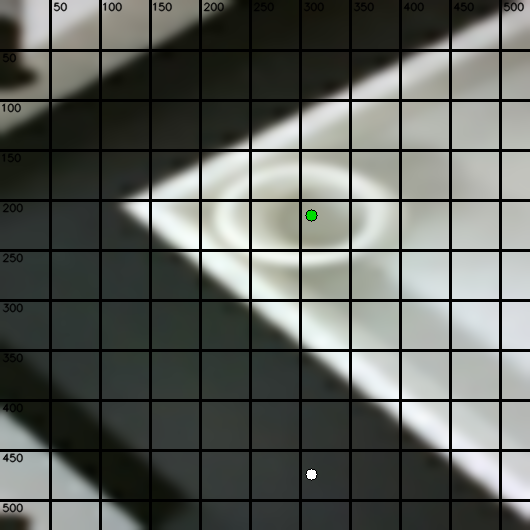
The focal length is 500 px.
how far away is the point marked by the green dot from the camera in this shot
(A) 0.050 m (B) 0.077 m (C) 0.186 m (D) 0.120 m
C
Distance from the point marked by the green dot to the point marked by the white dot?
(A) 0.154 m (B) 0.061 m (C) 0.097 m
C
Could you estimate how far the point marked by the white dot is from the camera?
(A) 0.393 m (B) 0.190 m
B
